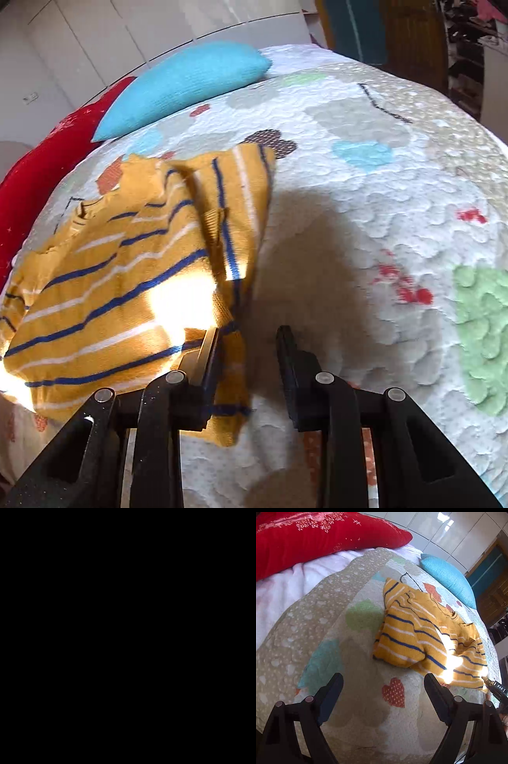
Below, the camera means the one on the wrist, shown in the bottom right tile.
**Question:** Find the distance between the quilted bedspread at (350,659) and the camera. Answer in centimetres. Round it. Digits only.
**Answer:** 16

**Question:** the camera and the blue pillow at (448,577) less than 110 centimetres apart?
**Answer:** Yep

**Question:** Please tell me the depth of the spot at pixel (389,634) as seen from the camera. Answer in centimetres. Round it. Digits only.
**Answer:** 18

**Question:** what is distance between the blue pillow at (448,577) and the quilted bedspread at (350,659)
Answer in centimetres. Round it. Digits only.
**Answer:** 64

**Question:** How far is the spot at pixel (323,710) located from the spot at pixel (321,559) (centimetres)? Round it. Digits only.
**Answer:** 40

